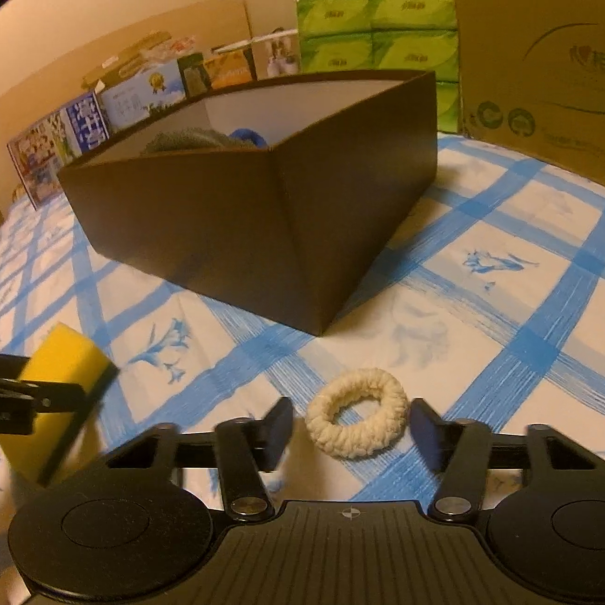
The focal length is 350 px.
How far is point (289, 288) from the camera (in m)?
0.187
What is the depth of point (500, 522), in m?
0.050
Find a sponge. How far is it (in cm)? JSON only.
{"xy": [68, 356], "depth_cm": 17.8}
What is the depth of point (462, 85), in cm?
38.1
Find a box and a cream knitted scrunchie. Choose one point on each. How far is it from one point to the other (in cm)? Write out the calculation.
Box: at (275, 231), depth: about 15.9 cm
Cream knitted scrunchie: at (375, 431), depth: about 15.3 cm
Offset across the image: about 10.4 cm
Depth offset = 15.9 - 15.3 = 0.6 cm
Total distance = sqrt(offset across the image^2 + depth offset^2) = sqrt(10.4^2 + 0.6^2) = 10.4 cm
